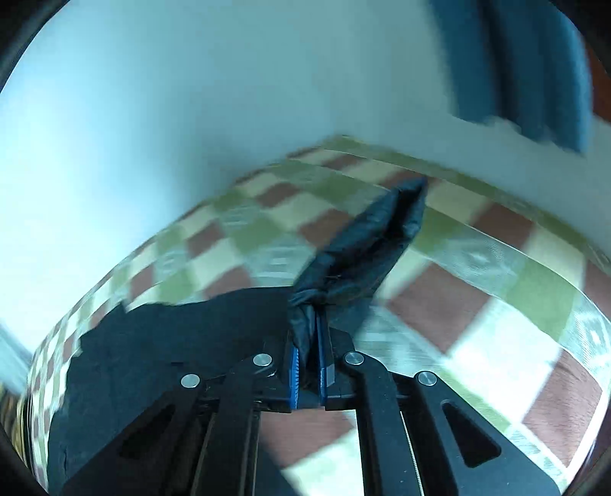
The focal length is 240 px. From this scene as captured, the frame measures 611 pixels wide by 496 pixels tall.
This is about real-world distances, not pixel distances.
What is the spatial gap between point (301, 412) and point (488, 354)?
18.6 cm

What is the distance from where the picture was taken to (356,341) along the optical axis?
0.226 metres

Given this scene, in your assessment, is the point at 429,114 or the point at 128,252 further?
the point at 128,252

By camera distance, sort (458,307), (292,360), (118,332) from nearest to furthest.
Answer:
(292,360) → (458,307) → (118,332)

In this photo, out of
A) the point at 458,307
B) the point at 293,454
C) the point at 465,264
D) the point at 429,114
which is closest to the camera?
the point at 293,454

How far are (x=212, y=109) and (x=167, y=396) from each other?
2.379 feet

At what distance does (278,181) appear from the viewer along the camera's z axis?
57.3 cm

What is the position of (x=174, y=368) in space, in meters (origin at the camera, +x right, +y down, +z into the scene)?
(-0.176, 0.143, 0.238)

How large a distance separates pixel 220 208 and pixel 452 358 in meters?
0.574

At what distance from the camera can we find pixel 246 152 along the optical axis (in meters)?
0.659

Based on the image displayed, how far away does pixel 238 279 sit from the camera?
1.153 ft

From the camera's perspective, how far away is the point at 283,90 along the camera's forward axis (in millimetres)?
605

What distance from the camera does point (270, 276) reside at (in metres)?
0.335

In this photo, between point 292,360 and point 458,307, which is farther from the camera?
point 458,307

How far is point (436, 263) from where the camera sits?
263mm

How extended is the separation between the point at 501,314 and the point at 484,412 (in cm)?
10.5

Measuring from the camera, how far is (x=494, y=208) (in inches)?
11.59

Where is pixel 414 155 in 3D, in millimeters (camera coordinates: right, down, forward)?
(252, -250, 507)

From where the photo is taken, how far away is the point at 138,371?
0.243 metres

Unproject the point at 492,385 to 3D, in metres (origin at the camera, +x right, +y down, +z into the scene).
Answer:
(0.159, 0.114, 0.140)

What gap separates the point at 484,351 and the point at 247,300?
11.26 inches

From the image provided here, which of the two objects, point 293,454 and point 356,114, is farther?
point 356,114

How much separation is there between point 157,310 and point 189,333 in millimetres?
106
